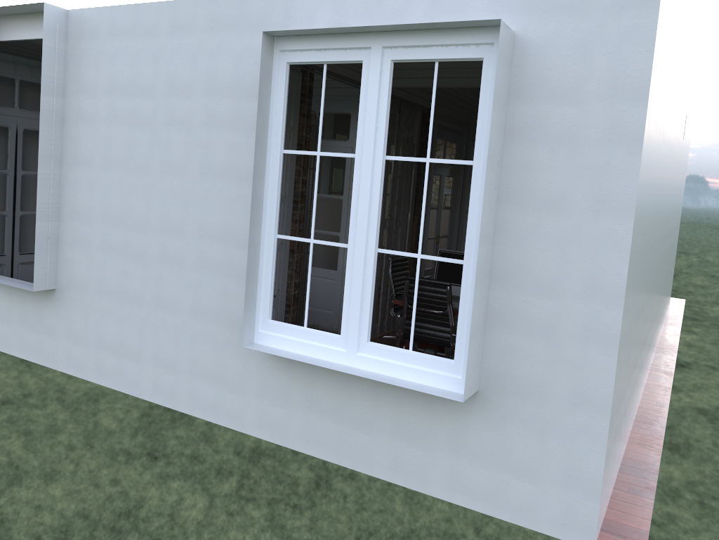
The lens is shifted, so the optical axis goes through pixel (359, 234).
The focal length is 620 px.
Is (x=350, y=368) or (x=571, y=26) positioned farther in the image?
(x=350, y=368)

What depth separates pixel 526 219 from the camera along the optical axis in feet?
11.0

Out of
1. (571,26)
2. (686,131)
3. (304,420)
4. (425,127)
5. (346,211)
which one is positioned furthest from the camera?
(686,131)

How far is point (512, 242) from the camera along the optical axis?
340cm

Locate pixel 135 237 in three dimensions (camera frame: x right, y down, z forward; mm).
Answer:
(-1728, 16, 4804)

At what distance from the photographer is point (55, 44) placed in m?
5.03

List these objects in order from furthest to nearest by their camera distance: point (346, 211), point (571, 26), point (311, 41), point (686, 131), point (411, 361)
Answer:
point (686, 131) → point (346, 211) → point (311, 41) → point (411, 361) → point (571, 26)

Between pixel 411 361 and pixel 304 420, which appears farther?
pixel 304 420

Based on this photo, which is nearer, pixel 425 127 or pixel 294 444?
pixel 294 444

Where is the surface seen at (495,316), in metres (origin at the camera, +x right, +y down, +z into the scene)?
(0.76, 0.45, 3.46)

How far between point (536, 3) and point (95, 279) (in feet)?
12.7

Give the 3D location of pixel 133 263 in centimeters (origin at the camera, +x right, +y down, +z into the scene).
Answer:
(-175, 22, 483)

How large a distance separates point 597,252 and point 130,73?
11.9ft

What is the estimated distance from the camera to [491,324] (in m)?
3.48

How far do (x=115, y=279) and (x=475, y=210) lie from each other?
3.04 meters

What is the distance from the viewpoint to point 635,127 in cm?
309

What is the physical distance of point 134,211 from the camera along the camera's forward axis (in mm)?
4801

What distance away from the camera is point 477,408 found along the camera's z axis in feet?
11.6

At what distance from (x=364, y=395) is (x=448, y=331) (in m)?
1.69

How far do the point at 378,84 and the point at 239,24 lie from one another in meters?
1.26

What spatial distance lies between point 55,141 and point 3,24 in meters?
1.32

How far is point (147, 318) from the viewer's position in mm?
4778

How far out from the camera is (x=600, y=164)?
125 inches
